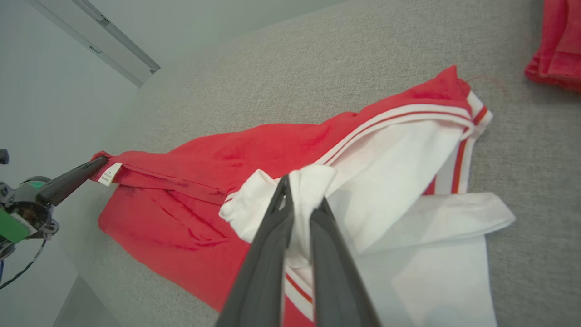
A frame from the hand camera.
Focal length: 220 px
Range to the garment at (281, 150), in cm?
Depth: 18.0 centimetres.

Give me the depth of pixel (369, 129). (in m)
0.120 metres from the camera.

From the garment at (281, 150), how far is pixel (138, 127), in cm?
41.1 centimetres

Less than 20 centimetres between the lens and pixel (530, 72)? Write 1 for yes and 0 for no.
1

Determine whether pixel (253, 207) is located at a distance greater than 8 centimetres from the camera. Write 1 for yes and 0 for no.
1

